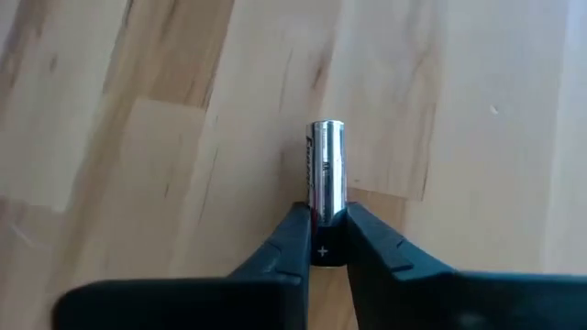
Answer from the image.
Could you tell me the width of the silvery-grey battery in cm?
1.1 centimetres

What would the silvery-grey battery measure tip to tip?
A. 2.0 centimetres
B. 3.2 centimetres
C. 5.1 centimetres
B.

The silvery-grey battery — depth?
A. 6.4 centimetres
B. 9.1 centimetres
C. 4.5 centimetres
B.

